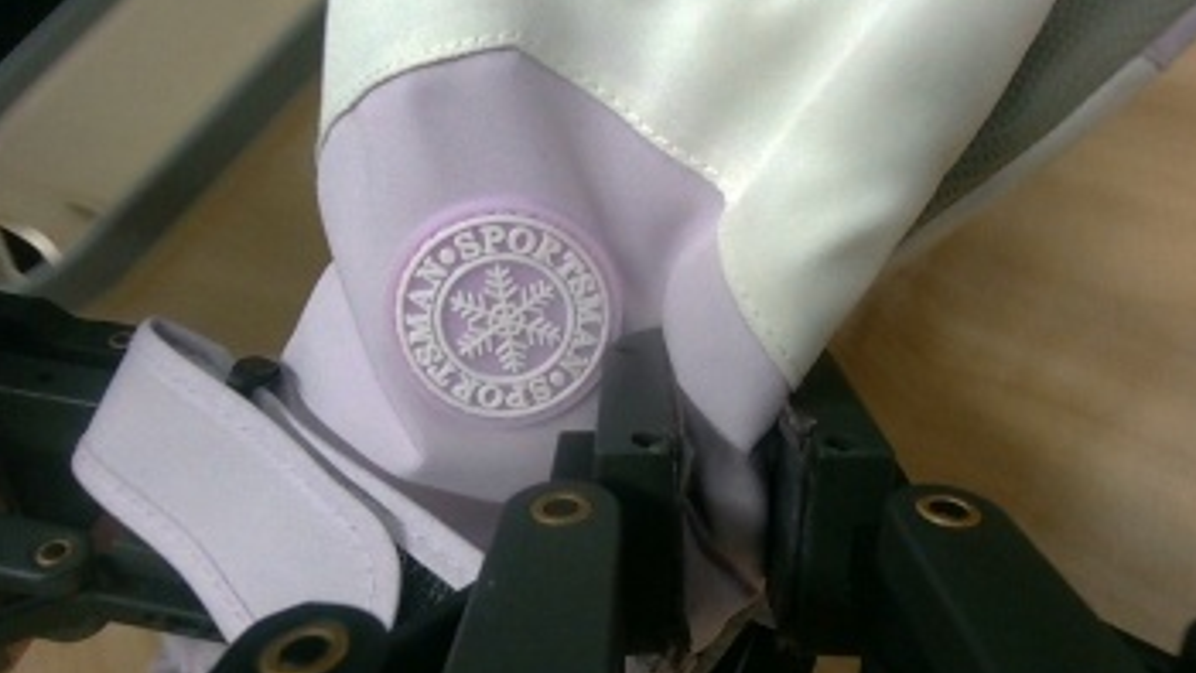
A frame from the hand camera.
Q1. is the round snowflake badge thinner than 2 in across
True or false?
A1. True

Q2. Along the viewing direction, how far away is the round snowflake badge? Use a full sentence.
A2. The round snowflake badge lies at roughly 3.7 in from the camera.

